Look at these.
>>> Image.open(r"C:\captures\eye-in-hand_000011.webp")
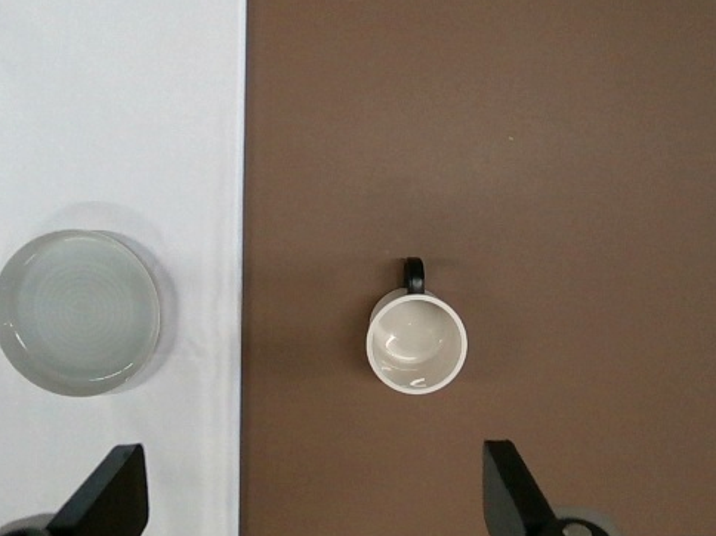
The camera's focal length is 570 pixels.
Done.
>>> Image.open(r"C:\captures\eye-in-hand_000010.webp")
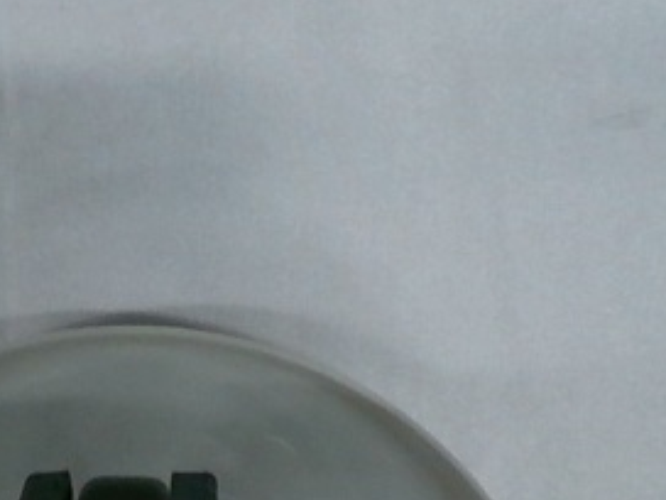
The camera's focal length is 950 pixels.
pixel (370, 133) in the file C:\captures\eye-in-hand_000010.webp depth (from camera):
0.200 meters
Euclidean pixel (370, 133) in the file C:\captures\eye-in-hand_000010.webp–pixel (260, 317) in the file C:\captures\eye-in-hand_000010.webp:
0.046 meters
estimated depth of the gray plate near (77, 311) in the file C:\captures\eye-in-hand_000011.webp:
0.625 meters
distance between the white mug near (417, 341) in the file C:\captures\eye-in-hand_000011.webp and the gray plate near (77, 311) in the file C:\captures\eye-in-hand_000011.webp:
0.374 meters
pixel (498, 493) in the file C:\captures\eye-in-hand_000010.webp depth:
0.221 meters
